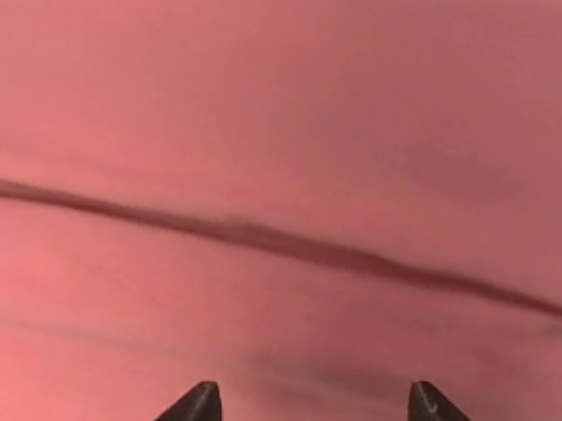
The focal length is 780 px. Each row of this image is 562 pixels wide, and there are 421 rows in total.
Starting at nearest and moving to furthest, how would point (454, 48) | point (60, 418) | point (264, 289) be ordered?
1. point (454, 48)
2. point (264, 289)
3. point (60, 418)

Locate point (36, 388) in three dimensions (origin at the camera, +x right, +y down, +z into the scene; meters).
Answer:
(-0.065, 0.048, 0.207)

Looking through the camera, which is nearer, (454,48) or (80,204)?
(454,48)

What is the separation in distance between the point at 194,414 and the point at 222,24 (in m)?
0.088

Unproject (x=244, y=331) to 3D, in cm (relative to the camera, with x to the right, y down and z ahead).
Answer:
(-0.9, 2.9, 18.7)

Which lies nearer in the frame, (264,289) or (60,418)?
(264,289)

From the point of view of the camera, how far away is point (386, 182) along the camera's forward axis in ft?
0.560

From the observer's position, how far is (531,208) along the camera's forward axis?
16.4cm

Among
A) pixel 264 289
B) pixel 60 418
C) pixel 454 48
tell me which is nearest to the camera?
pixel 454 48

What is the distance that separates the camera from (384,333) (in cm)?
17.7

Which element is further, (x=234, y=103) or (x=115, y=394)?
(x=115, y=394)

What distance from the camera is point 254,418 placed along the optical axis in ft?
0.624

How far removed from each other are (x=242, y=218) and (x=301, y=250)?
0.016 metres

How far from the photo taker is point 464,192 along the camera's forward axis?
16.7 centimetres

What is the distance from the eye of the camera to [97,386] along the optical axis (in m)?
0.201

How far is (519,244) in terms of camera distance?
0.166 meters

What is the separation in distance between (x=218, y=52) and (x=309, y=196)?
3.7 centimetres

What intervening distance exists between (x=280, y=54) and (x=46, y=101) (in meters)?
0.059

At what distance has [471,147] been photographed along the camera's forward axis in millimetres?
165

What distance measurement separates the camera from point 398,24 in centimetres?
16.3

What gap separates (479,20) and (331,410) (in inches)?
3.70

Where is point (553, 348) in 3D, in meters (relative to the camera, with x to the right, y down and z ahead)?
(0.060, 0.031, 0.167)

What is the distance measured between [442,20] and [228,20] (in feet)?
0.148
